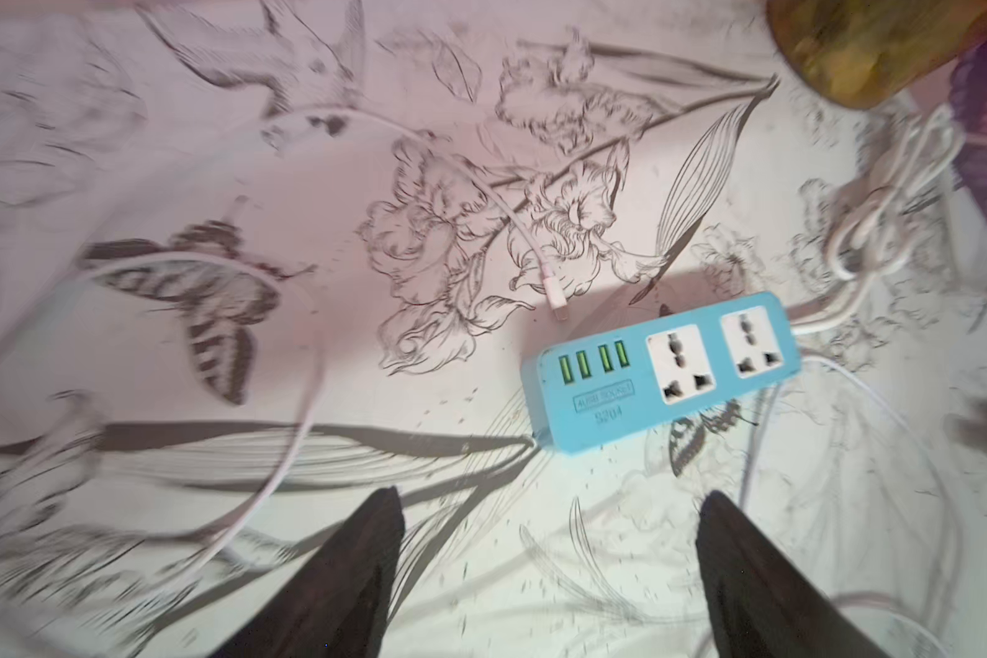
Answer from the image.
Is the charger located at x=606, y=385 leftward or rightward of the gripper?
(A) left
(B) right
(B) right
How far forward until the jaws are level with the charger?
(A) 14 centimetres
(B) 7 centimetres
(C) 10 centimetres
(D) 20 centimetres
(C) 10 centimetres
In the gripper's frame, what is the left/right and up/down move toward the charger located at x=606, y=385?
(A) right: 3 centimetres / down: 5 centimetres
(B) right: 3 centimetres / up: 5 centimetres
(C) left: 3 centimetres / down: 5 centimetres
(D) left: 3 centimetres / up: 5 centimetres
(A) right: 3 centimetres / down: 5 centimetres
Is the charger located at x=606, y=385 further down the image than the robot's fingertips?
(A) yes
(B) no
(B) no
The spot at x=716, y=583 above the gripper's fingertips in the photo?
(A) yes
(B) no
(B) no
